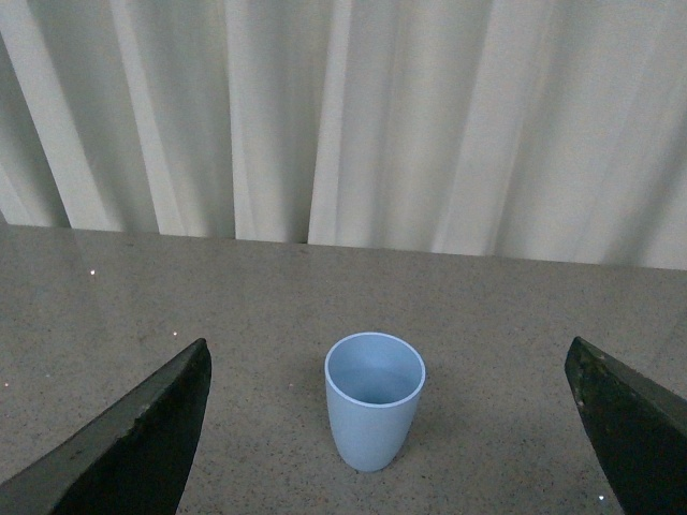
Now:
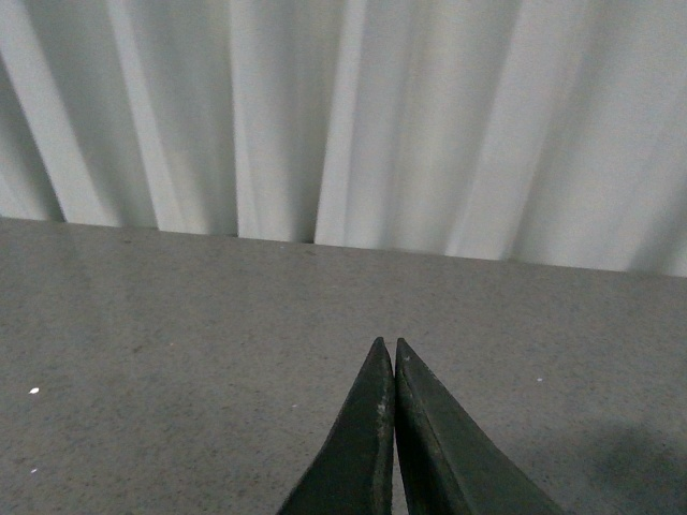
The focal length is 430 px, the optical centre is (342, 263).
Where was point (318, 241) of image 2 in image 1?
[311, 242]
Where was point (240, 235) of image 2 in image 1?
[238, 237]
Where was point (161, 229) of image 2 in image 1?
[162, 232]
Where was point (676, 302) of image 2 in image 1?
[647, 289]
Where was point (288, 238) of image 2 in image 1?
[283, 239]
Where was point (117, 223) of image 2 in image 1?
[120, 228]
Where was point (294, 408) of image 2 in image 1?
[290, 386]
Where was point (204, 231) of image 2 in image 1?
[203, 234]
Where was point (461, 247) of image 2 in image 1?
[445, 244]
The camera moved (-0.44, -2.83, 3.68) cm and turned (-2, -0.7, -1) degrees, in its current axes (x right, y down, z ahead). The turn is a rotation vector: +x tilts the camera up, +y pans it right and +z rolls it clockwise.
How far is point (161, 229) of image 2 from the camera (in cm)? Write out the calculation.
Match in image 1: (162, 232)
Lens distortion: small
Without the rotation = (162, 232) rotated by (2, 0.7, 1) degrees = (168, 214)
Disparity in y = 214 - 229 = -15 px
Pixels from centre = 214 - 263 = -49 px
Depth = (focal length * move down - pixels from centre * move ahead) / disparity = (430 * (-2.83) - (-49) * 3.68) / (-15) = (-1216.9 - (-180.32)) / (-15) = -1036.58 / (-15) = 69.1 cm
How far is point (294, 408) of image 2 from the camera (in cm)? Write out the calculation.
Match in image 1: (290, 386)
Lens distortion: small
Without the rotation = (290, 386) rotated by (2, 0.7, 1) degrees = (294, 369)
Disparity in y = 369 - 408 = -39 px
Pixels from centre = 369 - 263 = 106 px
Depth = (focal length * move down - pixels from centre * move ahead) / disparity = (430 * (-2.83) - 106 * 3.68) / (-39) = (-1216.9 - 390.08) / (-39) = -1606.98 / (-39) = 41.2 cm
